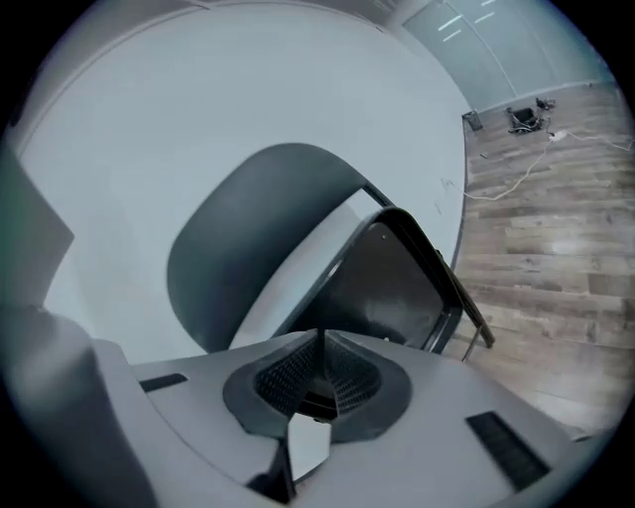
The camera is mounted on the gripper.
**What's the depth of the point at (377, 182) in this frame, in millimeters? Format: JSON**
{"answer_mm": 429}

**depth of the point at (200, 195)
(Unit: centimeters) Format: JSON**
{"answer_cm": 24.2}

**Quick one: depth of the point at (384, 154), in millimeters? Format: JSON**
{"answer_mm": 447}

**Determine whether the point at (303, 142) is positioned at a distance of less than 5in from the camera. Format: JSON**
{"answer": false}

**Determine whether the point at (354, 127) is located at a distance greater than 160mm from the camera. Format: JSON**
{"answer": true}

